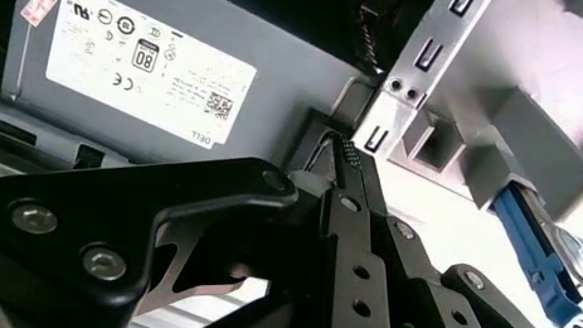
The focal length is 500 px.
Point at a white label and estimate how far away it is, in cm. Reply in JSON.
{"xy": [112, 53], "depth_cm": 19.6}
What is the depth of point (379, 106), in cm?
18.9
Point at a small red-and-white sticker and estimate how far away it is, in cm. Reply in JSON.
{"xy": [42, 1], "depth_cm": 18.6}
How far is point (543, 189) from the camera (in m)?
0.268
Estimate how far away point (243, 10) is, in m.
0.186
